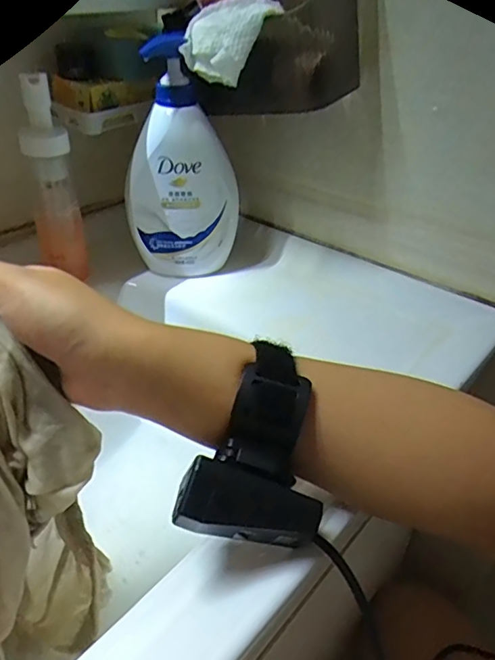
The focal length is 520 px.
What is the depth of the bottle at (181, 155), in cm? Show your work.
Edge pixels: (181, 32), (181, 277)
Real size ≈ 24.2 cm
Size in pixels = 277 - 32 = 245 px
Distance = focal length * real size / size in pixels = 520 * 24.2 / 245 = 51.4 cm
